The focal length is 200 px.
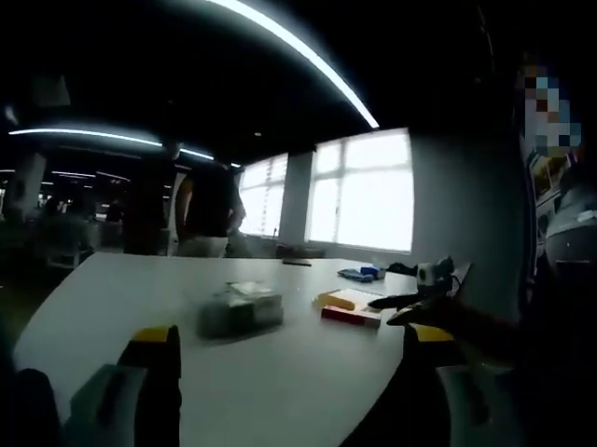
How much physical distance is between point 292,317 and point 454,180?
2.561 meters

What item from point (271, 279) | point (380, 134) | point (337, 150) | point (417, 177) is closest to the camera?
point (271, 279)

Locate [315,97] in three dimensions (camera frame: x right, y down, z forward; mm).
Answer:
(297, -2044, 2401)

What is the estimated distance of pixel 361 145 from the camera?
2818 mm

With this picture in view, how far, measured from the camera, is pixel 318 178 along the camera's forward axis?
3.376 meters

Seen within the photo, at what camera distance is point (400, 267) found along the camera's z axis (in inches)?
59.68

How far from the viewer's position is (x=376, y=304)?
40.1cm

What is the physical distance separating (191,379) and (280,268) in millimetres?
960

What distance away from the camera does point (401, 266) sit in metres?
1.526

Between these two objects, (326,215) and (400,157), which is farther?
(326,215)

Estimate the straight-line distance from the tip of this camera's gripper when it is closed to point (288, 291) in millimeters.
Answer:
559

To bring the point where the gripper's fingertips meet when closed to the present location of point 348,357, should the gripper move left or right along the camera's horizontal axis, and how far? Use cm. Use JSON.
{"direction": "right", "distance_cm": 8.8}

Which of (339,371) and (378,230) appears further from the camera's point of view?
(378,230)

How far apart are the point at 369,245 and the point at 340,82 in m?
2.117

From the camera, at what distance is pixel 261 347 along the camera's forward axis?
0.913ft

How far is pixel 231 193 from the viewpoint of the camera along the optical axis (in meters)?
1.475

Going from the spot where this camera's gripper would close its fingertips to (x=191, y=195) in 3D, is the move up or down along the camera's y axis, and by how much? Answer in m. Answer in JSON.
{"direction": "up", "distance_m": 0.337}

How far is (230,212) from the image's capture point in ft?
4.914

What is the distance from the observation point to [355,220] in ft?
9.303

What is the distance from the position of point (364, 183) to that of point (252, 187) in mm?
2844

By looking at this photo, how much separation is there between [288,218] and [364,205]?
1.486 m

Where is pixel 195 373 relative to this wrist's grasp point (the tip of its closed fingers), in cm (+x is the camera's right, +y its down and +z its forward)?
(-12.2, 12.3, 5.2)

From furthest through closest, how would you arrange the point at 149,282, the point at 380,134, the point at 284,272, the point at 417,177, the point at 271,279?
1. the point at 380,134
2. the point at 417,177
3. the point at 284,272
4. the point at 271,279
5. the point at 149,282

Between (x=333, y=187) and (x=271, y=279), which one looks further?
(x=333, y=187)

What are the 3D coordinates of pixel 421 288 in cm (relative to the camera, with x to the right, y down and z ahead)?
(26.8, 11.4, 34.9)

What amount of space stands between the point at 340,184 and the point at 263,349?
3.062 meters

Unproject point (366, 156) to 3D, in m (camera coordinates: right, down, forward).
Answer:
(1.092, -1.210, 2.756)
